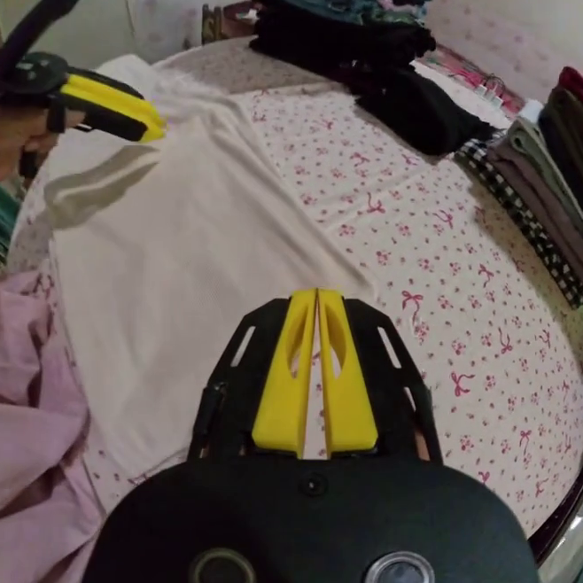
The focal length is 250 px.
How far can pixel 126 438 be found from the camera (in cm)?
21.8

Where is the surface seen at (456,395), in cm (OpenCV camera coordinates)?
(21.5, 13.8, 26.5)

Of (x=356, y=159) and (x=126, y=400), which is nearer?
(x=126, y=400)

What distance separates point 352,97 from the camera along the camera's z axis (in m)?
0.50

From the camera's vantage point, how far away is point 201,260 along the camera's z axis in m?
0.30

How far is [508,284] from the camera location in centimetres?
33.6

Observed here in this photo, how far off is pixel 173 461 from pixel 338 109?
2.246 ft

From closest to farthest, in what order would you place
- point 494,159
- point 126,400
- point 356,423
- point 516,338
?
point 356,423 → point 126,400 → point 516,338 → point 494,159

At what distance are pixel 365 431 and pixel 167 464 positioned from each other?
266 millimetres

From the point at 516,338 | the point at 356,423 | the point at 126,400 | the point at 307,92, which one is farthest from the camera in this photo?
the point at 307,92

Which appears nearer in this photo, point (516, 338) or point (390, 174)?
point (516, 338)

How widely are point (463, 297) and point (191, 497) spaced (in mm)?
397

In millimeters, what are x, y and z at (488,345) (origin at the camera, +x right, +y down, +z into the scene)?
(293, 80, 293)

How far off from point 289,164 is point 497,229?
42.4cm

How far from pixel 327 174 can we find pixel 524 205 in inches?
17.25

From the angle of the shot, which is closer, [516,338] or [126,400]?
[126,400]

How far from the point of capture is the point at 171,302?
274 mm

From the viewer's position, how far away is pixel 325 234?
321 millimetres

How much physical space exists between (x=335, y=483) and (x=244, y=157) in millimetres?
406

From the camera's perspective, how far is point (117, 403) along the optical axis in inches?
8.94

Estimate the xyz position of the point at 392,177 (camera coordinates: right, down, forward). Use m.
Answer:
(0.179, -0.205, 0.396)

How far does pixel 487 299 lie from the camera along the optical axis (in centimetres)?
32.2

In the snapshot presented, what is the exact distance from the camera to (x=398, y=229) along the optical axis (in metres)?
0.35
